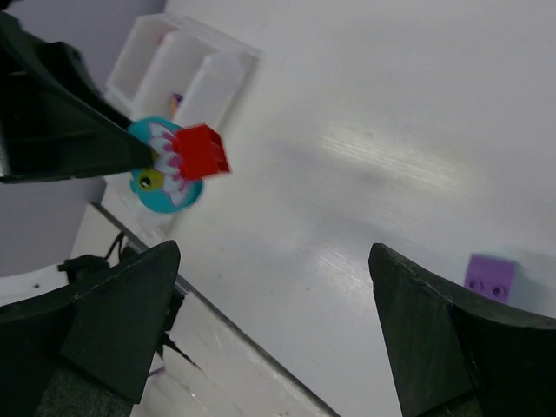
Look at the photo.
- camera-to-point at column 230, row 119 distance: 55.5 cm
- estimated depth of the point at column 262, row 288: 48.2 cm
- distance from camera to the point at column 152, row 243: 64.2 cm
- 3D dist the point at column 372, row 188 to the point at column 3, row 293: 49.1 cm
- the point at column 372, row 188 z distance from camera: 40.5 cm
- depth of the point at column 3, row 293: 44.1 cm
- the point at column 521, row 127 distance from lens: 32.5 cm
- camera range to the point at column 388, row 158: 39.7 cm
